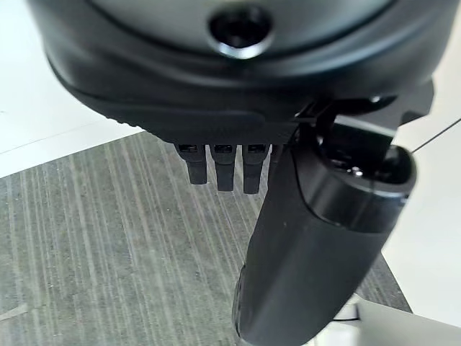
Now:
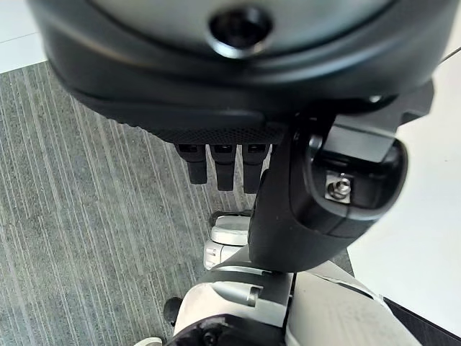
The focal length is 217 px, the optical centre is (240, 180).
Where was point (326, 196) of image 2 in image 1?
moved
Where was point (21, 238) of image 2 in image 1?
[54, 321]
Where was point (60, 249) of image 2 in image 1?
[93, 331]
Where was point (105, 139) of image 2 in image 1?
[142, 210]
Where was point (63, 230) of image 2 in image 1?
[97, 308]
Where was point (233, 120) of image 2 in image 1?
on the gripper
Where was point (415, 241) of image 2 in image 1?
out of view
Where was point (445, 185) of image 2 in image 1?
out of view
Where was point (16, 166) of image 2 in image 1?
[56, 245]
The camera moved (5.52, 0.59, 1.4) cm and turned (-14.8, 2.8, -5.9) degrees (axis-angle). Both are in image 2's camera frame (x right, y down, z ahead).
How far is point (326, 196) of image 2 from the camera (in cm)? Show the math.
In image 1: it moved, so can't triangulate
Depth by eye ≈ 6.0 cm
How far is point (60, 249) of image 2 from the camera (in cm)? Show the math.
In image 1: (93, 331)
Lens distortion: small
Without the rotation = (93, 331) rotated by (14.8, -2.8, 5.9) degrees = (85, 249)
Parallax in x = 85 - 60 = 25 px
Pixels from centre = 85 - 240 = -155 px
Depth = (focal length × move right - pixels from centre × move ahead) / parallax = (217 × 5.52 - (-155) × 1.4) / 25 = (1197.84 - (-217)) / 25 = 1414.84 / 25 = 56.6 cm
